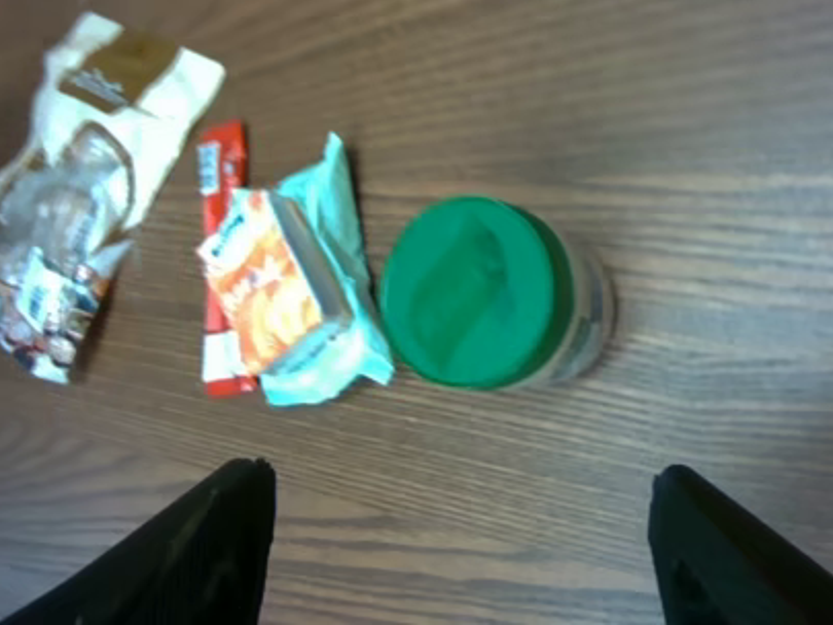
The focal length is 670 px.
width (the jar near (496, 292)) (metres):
0.06
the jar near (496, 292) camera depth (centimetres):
22
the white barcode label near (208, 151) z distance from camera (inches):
16
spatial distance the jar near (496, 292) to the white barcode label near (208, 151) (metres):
0.25
